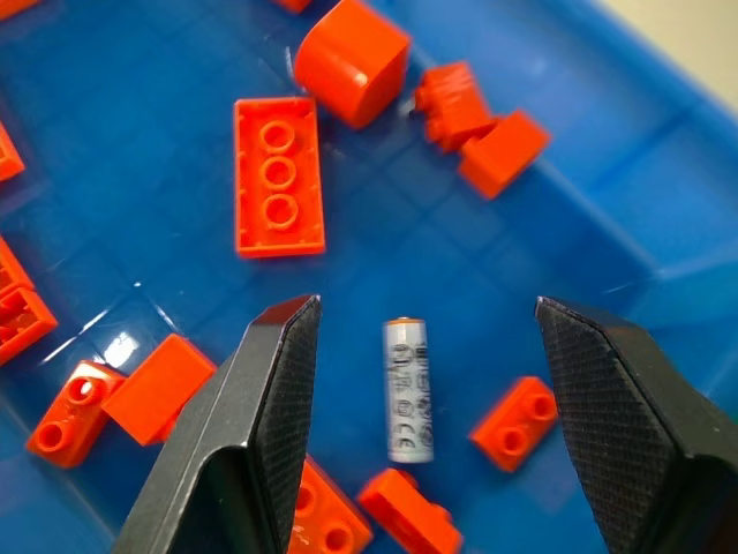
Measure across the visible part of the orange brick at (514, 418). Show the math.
True span ≈ 1.8 cm
Endpoints: (498, 404), (539, 441)
Span in pixels = √((539 - 498)² + (441 - 404)²) = 55 px
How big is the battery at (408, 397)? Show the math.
True span ≈ 4.7 cm
Endpoints: (405, 317), (411, 461)
Span in pixels = √((411 - 405)² + (461 - 317)²) = 144 px
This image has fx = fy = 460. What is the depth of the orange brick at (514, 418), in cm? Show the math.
Distance from the camera = focal length · true span / span in pixels = 460 · 1.8 / 55 = 15.1 cm
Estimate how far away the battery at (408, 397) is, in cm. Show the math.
Distance from the camera = focal length · true span / span in pixels = 460 · 4.7 / 144 = 15.0 cm
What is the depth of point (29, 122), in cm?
17.8
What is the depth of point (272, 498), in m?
0.066
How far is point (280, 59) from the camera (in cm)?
19.3
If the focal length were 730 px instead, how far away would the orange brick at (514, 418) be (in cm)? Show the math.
Distance from the camera = focal length · true span / span in pixels = 730 · 1.8 / 55 = 23.9 cm
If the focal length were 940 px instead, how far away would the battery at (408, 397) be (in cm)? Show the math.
Distance from the camera = focal length · true span / span in pixels = 940 · 4.7 / 144 = 30.7 cm
